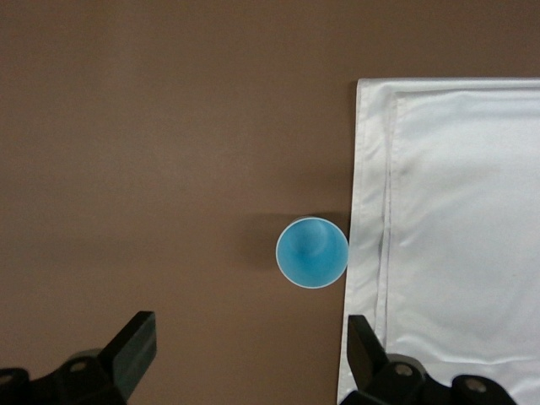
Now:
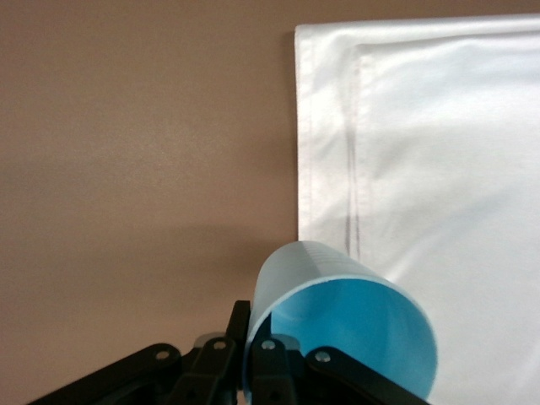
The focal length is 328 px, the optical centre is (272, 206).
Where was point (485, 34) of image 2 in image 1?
[474, 88]
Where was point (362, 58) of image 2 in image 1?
[398, 100]
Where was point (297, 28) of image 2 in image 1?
[359, 80]
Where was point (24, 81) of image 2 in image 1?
[192, 104]
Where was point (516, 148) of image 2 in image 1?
[494, 159]
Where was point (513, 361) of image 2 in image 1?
[490, 302]
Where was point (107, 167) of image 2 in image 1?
[235, 158]
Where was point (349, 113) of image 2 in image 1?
[388, 132]
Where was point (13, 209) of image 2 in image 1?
[174, 182]
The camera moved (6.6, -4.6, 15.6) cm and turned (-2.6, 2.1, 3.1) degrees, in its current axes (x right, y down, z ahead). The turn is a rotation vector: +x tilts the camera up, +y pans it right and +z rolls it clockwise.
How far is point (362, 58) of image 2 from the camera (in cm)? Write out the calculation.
Match in image 1: (398, 100)
Lens distortion: small
Without the rotation = (398, 100) rotated by (2.6, -2.1, -3.1) degrees = (380, 78)
Shift in y = 78 - 58 = 20 px
Pixels from centre = 78 - 206 = -128 px
Depth = (focal length * move down - pixels from centre * move ahead) / shift = (328 * (-4.6) - (-128) * 15.6) / 20 = (-1508.8 - (-1996.8)) / 20 = 488 / 20 = 24.4 cm
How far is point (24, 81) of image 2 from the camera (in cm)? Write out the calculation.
Match in image 1: (192, 104)
Lens distortion: small
Without the rotation = (192, 104) rotated by (2.6, -2.1, -3.1) degrees = (172, 91)
Shift in x = 172 - 24 = 148 px
Pixels from centre = 172 - 272 = -100 px
Depth = (focal length * move right - pixels from centre * move ahead) / shift = (328 * 6.6 - (-100) * 15.6) / 148 = (2164.8 - (-1560)) / 148 = 3724.8 / 148 = 25.2 cm
